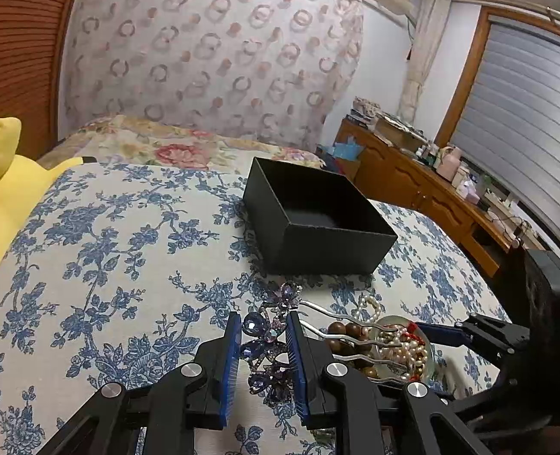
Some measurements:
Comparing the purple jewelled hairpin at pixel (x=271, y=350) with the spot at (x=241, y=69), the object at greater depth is the spot at (x=241, y=69).
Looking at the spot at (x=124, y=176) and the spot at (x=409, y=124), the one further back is the spot at (x=409, y=124).
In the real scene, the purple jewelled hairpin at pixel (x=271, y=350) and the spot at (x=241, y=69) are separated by 211.5 centimeters, point to point.
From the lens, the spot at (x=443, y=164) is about 153.3 centimeters away.
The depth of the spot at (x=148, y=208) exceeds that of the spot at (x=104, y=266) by 7.6 centimeters.
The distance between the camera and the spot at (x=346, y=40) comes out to 176.8 centimeters.
